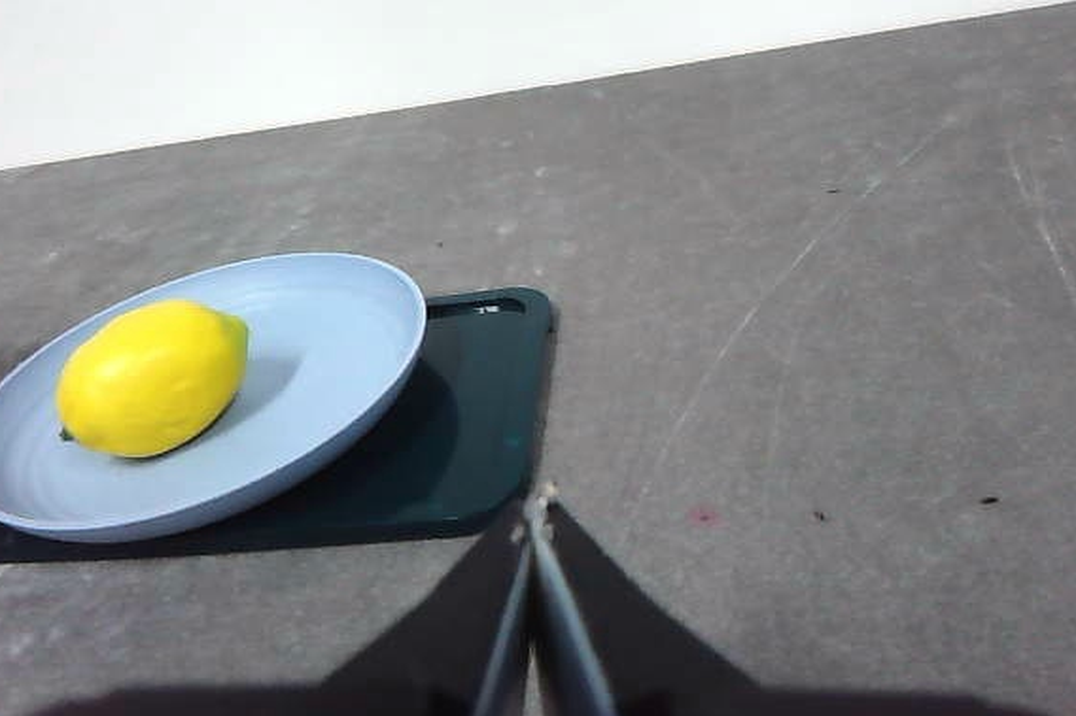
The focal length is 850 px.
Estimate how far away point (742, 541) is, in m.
0.280
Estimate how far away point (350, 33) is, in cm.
72.6
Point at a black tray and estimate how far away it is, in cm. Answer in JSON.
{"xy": [449, 454], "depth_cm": 33.7}
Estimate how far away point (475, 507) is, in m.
0.307
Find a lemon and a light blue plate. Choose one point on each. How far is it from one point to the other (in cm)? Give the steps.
Lemon: at (150, 380), depth ≈ 33.3 cm
Light blue plate: at (335, 322), depth ≈ 41.6 cm
Offset in the image plane ≈ 5.9 cm
Depth offset = 41.6 - 33.3 = 8.3 cm
Distance = √(offset in the image plane² + depth offset²) = √(5.9² + 8.3²) = 10.2 cm
